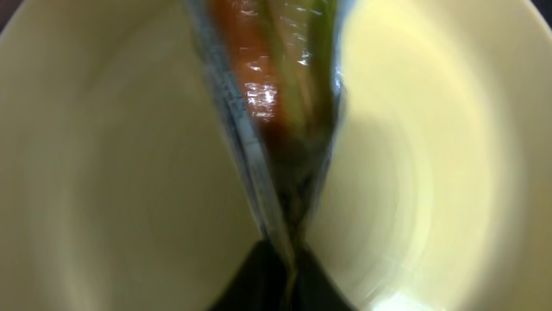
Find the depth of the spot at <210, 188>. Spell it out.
ten centimetres
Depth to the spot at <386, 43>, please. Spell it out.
ten centimetres
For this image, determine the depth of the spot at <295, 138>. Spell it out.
nine centimetres
